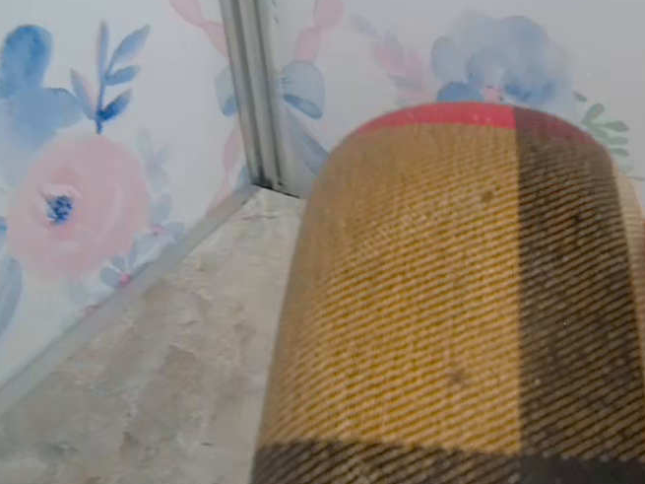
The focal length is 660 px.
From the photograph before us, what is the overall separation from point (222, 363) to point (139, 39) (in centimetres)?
28.7

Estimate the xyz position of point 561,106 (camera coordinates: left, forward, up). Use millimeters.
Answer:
(-232, 619, 122)

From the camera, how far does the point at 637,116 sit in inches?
22.91

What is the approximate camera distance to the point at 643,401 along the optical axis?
7.9 centimetres

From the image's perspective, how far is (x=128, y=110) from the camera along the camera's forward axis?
676mm

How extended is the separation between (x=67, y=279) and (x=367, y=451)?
61.9 centimetres

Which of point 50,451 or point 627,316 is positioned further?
point 50,451

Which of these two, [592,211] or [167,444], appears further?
[167,444]

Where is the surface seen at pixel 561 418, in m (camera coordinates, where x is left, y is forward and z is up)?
(-0.030, 0.078, -0.021)

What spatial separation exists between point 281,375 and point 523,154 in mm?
49

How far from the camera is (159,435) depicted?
1.777ft

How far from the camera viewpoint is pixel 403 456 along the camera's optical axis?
0.255 ft

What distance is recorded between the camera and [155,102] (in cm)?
69.8

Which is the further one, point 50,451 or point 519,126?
point 50,451

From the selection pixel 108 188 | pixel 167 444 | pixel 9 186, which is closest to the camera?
pixel 167 444

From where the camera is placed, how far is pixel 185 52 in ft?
2.35

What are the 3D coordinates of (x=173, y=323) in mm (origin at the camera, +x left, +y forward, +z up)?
(126, 639, -72)

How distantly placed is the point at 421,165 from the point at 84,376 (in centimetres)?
54.7

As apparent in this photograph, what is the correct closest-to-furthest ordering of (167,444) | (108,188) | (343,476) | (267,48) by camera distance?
(343,476) < (167,444) < (108,188) < (267,48)

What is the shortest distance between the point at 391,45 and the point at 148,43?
8.88 inches

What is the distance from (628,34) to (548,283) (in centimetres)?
54.9

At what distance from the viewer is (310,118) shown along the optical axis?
79.4 cm

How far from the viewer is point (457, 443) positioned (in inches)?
3.05
